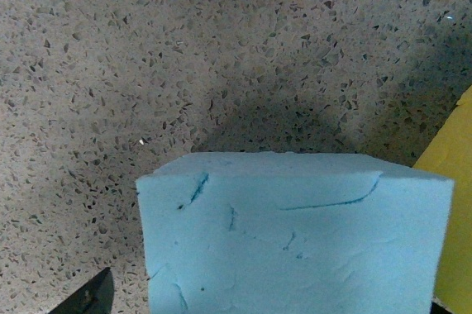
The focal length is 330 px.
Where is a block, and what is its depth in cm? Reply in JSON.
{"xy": [294, 281], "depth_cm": 6.7}
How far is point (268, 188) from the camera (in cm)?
6.3
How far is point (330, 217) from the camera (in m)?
0.064
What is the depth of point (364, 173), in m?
0.061
